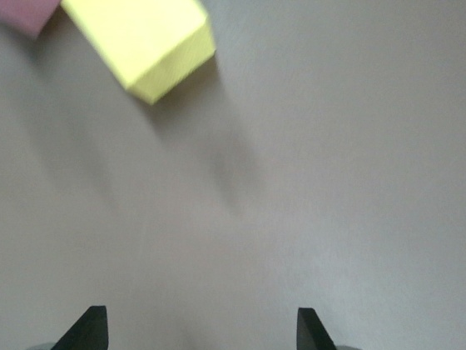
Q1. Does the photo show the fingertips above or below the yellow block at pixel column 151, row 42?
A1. In the photo, the fingertips are below the yellow block at pixel column 151, row 42.

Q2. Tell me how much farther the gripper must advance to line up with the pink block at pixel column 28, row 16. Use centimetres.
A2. Only counting the approach direction, the pink block at pixel column 28, row 16 is forward of the fingertip plane by 7.9 centimetres.

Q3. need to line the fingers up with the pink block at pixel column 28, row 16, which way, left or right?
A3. The pink block at pixel column 28, row 16 is positioned to the gripper's left.

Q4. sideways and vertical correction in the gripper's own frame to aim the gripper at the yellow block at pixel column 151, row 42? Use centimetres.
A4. The sideways and vertical offset from the gripper's axis to the yellow block at pixel column 151, row 42 is 3.0 centimetres to the left and 15.2 centimetres up.

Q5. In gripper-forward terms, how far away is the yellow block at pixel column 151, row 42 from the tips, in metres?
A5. Depth-wise, along the approach, the yellow block at pixel column 151, row 42 lies in front of the fingers by 0.033 metres.

